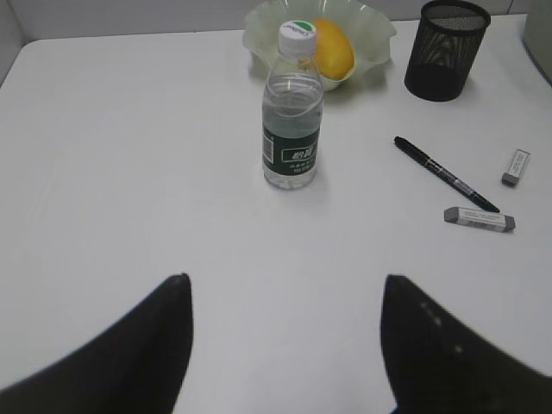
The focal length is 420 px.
tool tip to the black pen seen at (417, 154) (mm): 411
remaining fingertip advance to the bottle (mm): 282
remaining fingertip advance to the eraser seen at (495, 222) (mm): 288
lateral correction for the eraser seen at (495, 222): right
the bottle vertical misalignment, end effector frame (mm; positive means up): 23
